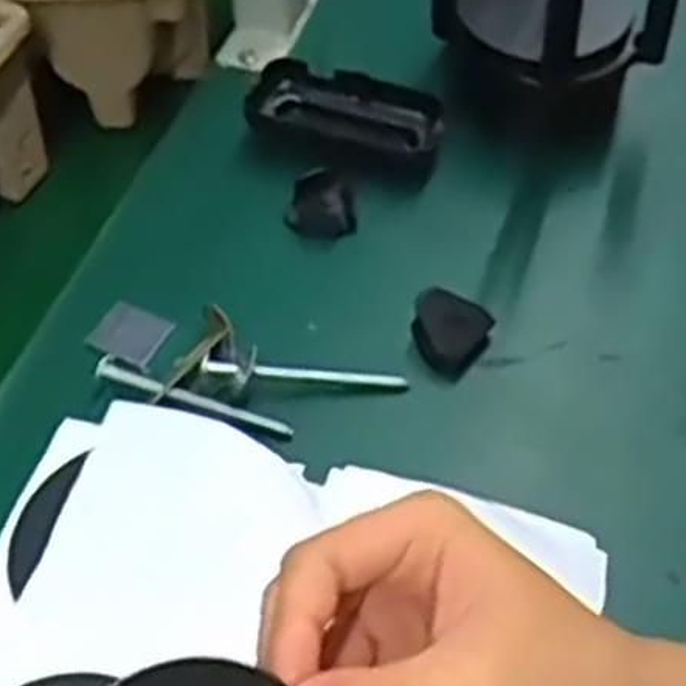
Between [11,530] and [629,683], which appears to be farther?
[11,530]

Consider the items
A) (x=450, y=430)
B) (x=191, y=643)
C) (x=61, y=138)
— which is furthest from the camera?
(x=61, y=138)

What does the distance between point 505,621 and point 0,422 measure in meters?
0.331

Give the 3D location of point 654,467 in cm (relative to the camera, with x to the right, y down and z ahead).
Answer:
(14.5, 5.8, 53.0)

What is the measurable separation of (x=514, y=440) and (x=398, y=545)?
0.242 metres

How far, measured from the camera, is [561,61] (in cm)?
58.3

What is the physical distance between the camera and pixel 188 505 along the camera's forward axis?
1.524ft

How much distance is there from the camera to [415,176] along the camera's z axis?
626mm

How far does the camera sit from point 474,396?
56.0 centimetres

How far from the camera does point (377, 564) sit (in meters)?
0.311

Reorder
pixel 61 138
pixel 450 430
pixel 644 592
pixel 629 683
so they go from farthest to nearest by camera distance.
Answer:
pixel 61 138
pixel 450 430
pixel 644 592
pixel 629 683

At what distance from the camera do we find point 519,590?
1.036ft

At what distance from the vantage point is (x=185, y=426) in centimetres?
46.9

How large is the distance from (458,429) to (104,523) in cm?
17.8

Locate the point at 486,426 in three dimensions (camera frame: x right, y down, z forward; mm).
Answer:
(69, 40, 551)

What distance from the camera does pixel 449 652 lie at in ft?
0.976

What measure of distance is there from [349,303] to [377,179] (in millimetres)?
77

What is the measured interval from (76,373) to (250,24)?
0.842 feet

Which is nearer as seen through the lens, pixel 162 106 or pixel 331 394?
pixel 331 394

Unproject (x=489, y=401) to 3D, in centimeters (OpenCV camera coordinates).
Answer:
(7.1, 2.8, 55.8)

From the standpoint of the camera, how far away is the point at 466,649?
0.298 metres

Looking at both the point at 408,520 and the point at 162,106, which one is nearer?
the point at 408,520

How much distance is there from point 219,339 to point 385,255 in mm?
102
